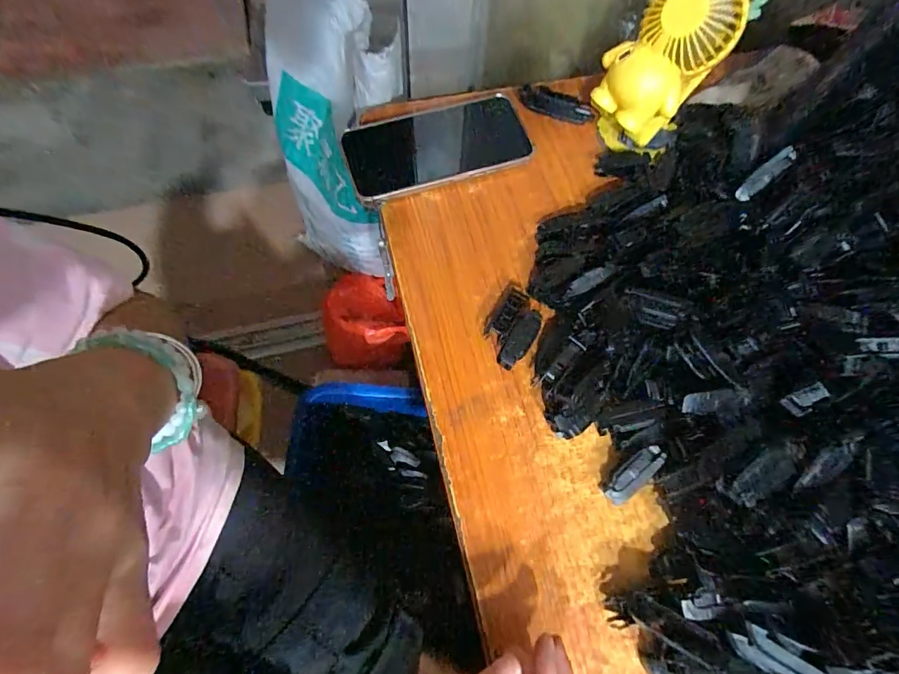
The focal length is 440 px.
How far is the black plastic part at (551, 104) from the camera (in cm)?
42.7
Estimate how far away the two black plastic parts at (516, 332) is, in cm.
34.4
